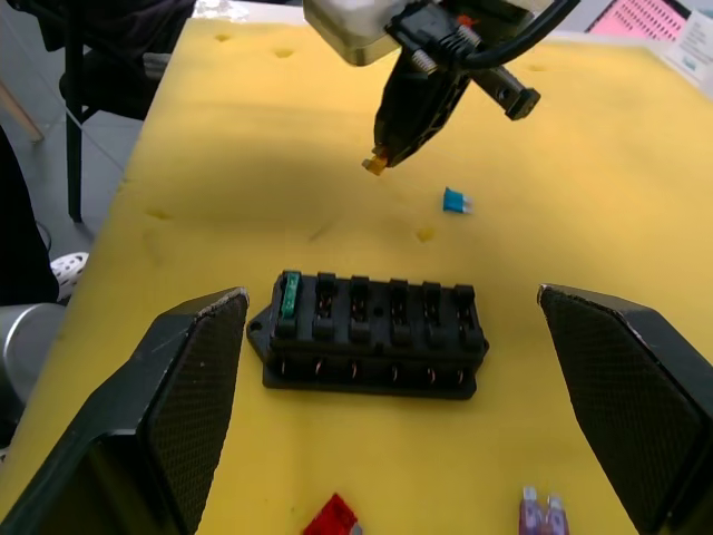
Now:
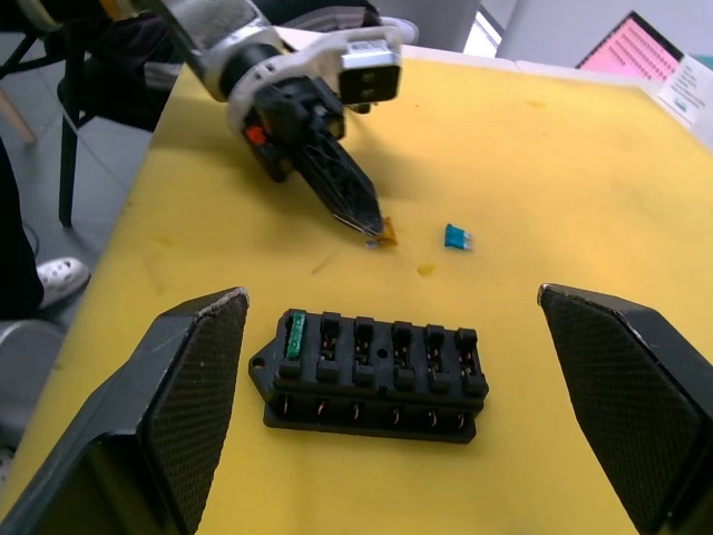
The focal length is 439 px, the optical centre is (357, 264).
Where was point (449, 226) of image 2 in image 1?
[447, 190]
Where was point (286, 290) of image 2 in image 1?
[284, 257]
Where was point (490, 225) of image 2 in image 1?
[490, 189]
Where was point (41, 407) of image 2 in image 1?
[45, 375]
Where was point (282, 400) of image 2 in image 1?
[279, 361]
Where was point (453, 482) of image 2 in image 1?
[455, 437]
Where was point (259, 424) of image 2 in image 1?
[258, 385]
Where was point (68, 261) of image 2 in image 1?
[80, 255]
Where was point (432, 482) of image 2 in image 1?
[433, 437]
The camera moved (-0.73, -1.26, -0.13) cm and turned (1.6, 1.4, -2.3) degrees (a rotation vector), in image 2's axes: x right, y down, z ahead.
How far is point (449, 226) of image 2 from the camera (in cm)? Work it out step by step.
Same point in image 1: (447, 190)
Lens distortion: small
Without the rotation = (447, 190) rotated by (-1.6, -1.4, 2.3) degrees = (438, 206)
Disparity in y = 206 - 226 = -20 px
Pixels from centre = 206 - 264 = -58 px
Depth = (focal length × move down - pixels from centre × move ahead) / disparity = (439 × (-1.26) - (-58) × (-0.13)) / (-20) = (-553.14 - 7.54) / (-20) = -560.68 / (-20) = 28.0 cm
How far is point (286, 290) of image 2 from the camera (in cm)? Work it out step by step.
Same point in image 1: (284, 257)
Lens distortion: small
Without the rotation = (284, 257) rotated by (-1.6, -1.4, 2.3) degrees = (273, 266)
Disparity in y = 266 - 290 = -24 px
Pixels from centre = 266 - 264 = 2 px
Depth = (focal length × move down - pixels from centre × move ahead) / disparity = (439 × (-1.26) - 2 × (-0.13)) / (-24) = (-553.14 - (-0.26)) / (-24) = -552.88 / (-24) = 23.0 cm
